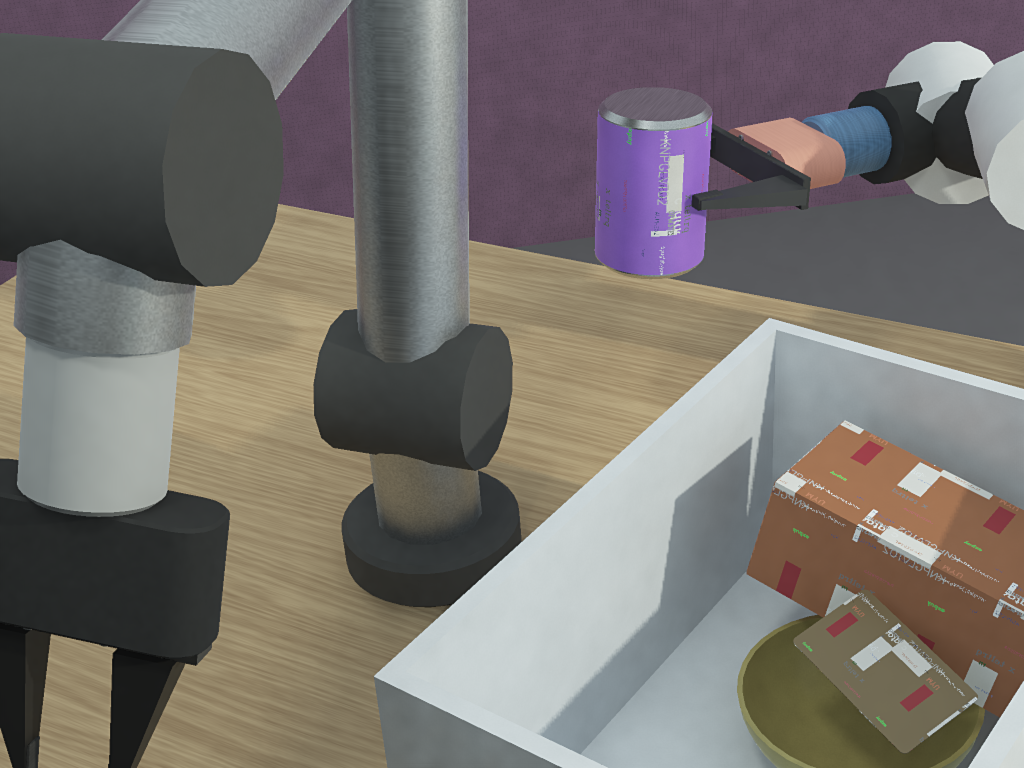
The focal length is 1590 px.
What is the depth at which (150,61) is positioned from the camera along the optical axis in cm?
58.6

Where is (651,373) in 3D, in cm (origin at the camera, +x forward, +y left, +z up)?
(125.9, -11.1, 0.8)

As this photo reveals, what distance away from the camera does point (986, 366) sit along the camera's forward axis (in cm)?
123.6

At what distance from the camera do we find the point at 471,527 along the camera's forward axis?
41.18 inches

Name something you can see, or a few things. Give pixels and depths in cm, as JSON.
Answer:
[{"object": "card", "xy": [885, 671], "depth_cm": 84.1}]

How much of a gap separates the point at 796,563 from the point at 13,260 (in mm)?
471

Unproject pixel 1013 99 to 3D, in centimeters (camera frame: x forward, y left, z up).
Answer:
(98.9, -31.2, 17.7)

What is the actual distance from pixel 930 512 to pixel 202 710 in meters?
0.45

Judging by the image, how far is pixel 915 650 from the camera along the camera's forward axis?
847 mm

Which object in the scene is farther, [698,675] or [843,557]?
[698,675]

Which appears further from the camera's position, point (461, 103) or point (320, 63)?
point (320, 63)

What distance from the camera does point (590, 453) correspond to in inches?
46.13

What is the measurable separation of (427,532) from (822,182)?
35.6 centimetres

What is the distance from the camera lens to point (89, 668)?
100.7cm

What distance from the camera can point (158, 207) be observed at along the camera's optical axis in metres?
0.57

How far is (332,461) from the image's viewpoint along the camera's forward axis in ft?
3.89

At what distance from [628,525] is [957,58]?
482mm
